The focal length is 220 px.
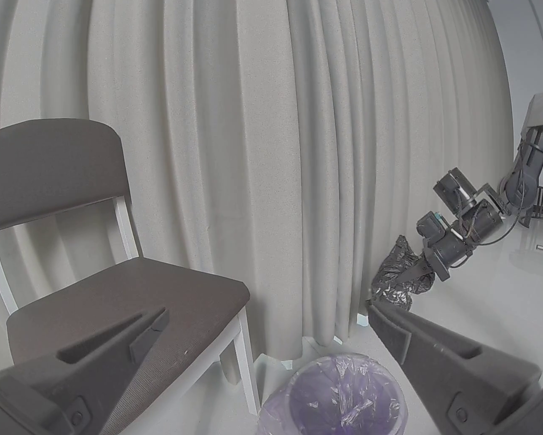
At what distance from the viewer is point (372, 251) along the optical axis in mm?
761

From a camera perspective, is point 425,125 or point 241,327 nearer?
point 241,327

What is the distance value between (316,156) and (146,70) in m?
0.485

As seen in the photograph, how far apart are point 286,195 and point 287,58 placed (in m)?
0.338

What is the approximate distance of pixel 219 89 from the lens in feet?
1.401

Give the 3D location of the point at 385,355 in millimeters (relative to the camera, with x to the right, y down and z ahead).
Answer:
(408, 499, 668)

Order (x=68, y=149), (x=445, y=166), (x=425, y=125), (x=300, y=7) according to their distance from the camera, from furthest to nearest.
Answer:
(x=445, y=166), (x=425, y=125), (x=300, y=7), (x=68, y=149)

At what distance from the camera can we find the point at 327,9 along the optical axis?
0.442 meters

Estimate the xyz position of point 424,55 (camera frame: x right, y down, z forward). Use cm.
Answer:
(68.9, -69.5, 69.2)

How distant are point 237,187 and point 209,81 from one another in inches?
9.84

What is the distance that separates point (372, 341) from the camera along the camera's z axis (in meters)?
0.740

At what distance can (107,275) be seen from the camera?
0.428 m

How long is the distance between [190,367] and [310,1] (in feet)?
2.762

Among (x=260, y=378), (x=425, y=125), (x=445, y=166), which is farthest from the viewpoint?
(x=445, y=166)

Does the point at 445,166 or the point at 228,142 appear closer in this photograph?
the point at 228,142

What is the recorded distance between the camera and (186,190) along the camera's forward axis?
480mm

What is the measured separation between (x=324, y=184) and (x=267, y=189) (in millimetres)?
157

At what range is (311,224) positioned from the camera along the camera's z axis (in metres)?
0.648

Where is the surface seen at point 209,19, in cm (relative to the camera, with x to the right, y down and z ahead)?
(-13.5, -44.2, 36.5)

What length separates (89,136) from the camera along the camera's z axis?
397mm

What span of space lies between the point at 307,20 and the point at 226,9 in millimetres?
218

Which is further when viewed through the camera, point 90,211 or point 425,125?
point 425,125

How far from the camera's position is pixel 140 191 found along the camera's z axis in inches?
19.09
